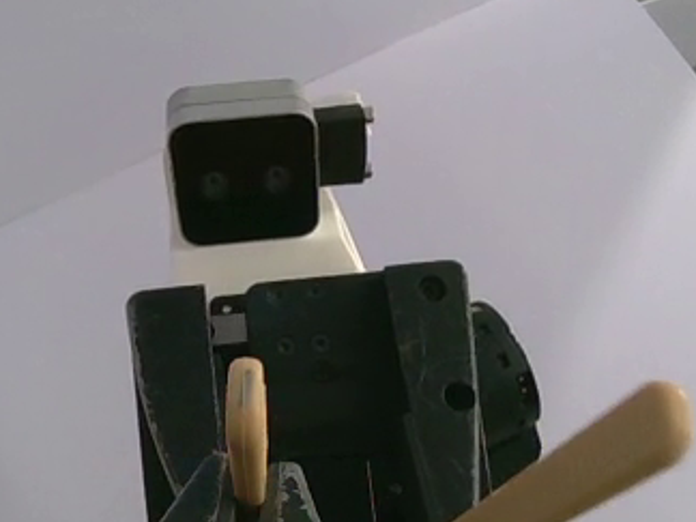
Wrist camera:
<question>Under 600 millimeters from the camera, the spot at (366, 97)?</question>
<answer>No.</answer>
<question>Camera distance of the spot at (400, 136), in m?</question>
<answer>0.973 meters or so.</answer>
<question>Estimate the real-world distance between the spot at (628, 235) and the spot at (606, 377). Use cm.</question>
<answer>I get 16.2 centimeters.</answer>
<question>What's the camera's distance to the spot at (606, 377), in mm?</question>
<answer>It's roughly 880 millimeters from the lens.</answer>
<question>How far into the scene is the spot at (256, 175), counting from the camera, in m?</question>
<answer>Close to 0.243 meters.</answer>
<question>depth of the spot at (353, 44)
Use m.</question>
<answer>The camera is 0.973 meters from the spot at (353, 44).</answer>
